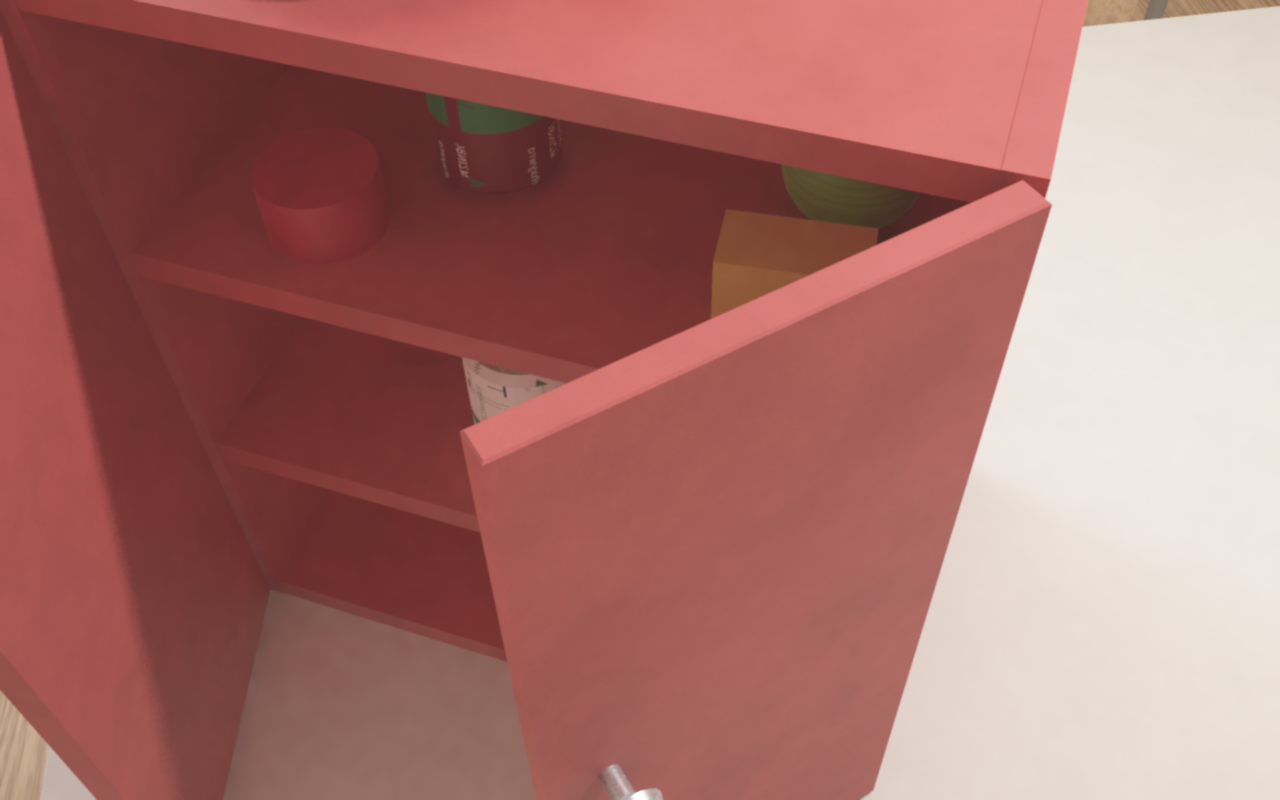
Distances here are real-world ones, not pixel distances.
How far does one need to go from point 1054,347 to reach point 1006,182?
1.995 ft

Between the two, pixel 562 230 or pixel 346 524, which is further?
pixel 346 524

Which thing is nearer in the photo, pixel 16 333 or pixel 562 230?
pixel 16 333

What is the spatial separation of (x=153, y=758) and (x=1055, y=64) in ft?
1.794

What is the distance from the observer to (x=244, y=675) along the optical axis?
799 mm

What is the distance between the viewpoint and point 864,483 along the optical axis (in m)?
0.466

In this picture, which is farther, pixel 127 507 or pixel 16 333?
pixel 127 507

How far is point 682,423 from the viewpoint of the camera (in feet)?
1.230

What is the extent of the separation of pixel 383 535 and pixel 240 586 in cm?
10.7

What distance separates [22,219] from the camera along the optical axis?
1.726 ft

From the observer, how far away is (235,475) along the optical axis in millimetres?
759

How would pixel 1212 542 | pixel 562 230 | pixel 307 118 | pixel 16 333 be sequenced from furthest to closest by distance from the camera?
pixel 1212 542, pixel 307 118, pixel 562 230, pixel 16 333

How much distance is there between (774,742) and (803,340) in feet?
0.960

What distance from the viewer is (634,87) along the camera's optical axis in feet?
1.452

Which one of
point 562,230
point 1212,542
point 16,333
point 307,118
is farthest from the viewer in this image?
point 1212,542

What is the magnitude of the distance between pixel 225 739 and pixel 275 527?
5.38 inches

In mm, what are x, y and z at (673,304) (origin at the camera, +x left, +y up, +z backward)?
(-16, 44, -583)

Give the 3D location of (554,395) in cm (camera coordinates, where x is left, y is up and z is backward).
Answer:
(2.4, 0.1, -35.2)

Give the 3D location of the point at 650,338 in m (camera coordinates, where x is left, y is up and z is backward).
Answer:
(-0.005, 0.028, -0.569)

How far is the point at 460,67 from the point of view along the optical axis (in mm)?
455

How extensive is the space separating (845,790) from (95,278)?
0.487 meters

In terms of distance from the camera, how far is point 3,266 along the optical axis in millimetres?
511

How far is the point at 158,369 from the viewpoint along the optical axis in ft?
2.188
